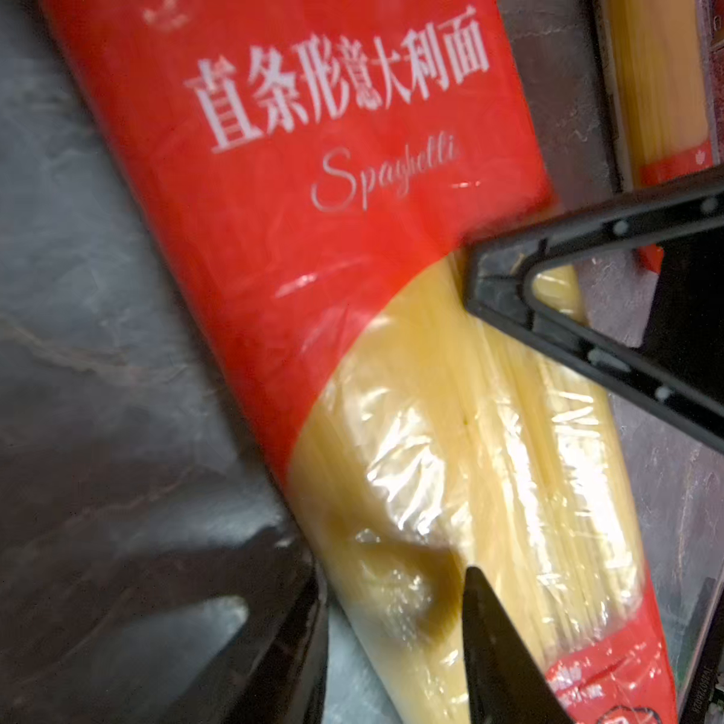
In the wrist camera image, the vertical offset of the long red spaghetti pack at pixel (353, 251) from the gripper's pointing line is 3 inches up.
